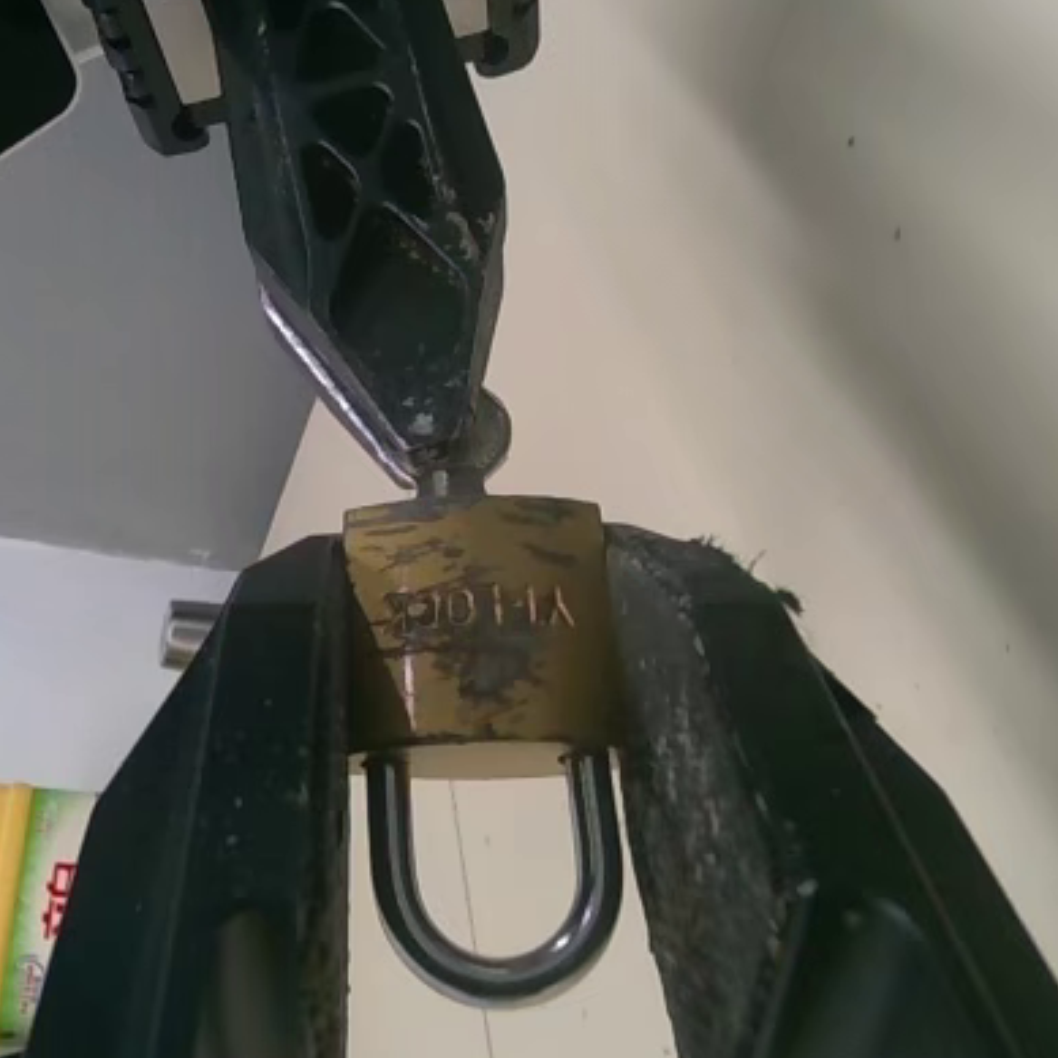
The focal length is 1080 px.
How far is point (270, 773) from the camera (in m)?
0.065
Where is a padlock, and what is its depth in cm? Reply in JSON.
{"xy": [482, 640], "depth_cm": 8.9}
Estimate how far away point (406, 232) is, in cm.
11.0
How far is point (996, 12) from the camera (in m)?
0.184
